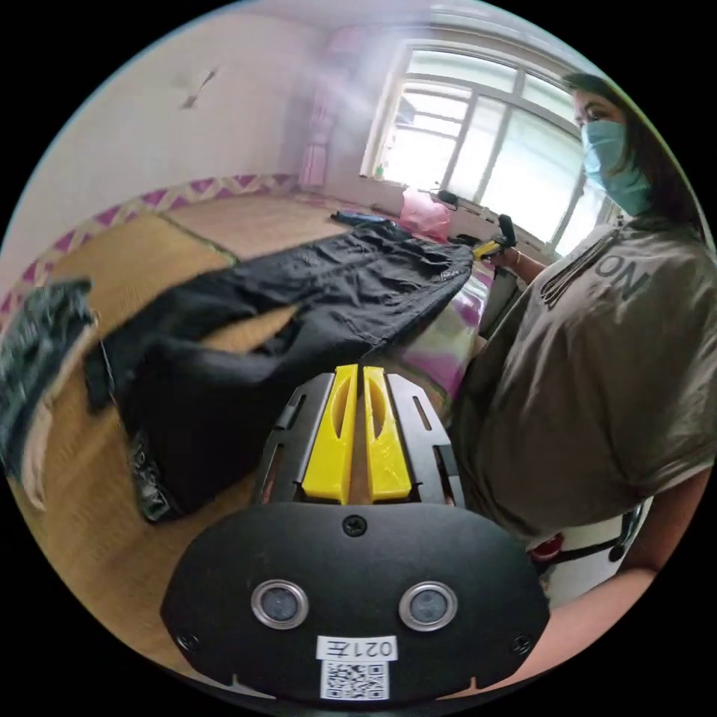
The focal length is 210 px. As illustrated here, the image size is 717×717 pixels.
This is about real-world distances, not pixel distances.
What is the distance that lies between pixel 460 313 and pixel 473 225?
202.5 cm

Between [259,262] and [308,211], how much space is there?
128.4 cm

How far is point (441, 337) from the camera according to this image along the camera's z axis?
615 millimetres

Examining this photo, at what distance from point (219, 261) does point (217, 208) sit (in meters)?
1.514

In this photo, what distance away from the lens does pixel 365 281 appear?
2.269ft

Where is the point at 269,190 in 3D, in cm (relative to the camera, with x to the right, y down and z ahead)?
(-132.9, -254.9, 228.4)

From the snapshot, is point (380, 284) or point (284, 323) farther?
point (380, 284)

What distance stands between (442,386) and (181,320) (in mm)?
629

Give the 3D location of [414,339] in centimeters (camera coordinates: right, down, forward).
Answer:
(14.7, -7.2, 57.1)

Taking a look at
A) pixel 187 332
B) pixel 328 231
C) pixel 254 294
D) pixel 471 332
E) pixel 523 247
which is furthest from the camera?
pixel 523 247

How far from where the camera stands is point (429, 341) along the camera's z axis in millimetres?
584

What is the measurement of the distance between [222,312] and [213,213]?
1572 mm

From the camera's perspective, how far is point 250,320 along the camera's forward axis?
0.439 metres

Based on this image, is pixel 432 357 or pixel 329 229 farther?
pixel 329 229

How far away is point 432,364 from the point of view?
52.2cm

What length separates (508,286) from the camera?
185.9 centimetres

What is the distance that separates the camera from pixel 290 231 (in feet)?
3.192

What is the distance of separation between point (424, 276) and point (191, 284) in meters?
0.857

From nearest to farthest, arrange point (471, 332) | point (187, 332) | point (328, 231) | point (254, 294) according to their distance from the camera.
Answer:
point (187, 332), point (254, 294), point (471, 332), point (328, 231)

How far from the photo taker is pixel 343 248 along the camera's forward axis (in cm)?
89.7

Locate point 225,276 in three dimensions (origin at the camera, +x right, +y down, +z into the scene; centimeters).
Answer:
(-40.4, -26.4, 52.1)

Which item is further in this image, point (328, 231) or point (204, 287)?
point (328, 231)

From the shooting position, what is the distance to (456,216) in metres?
1.939
